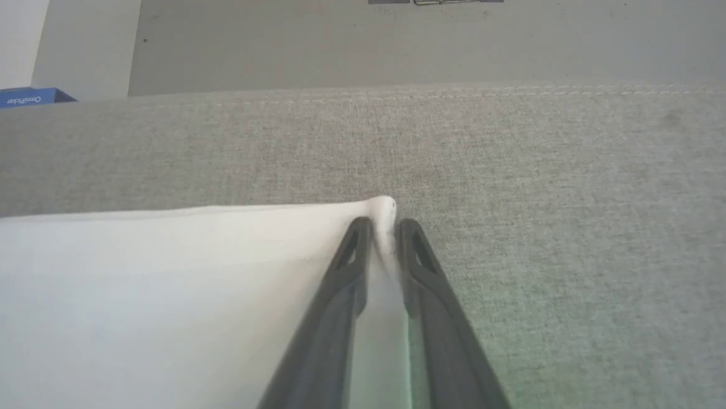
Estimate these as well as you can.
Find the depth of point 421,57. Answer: 19.5 inches
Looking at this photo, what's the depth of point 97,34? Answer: 17.6 inches
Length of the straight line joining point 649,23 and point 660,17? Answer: 1.1 inches
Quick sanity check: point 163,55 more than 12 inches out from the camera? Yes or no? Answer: yes
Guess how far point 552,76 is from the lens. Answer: 19.2 inches
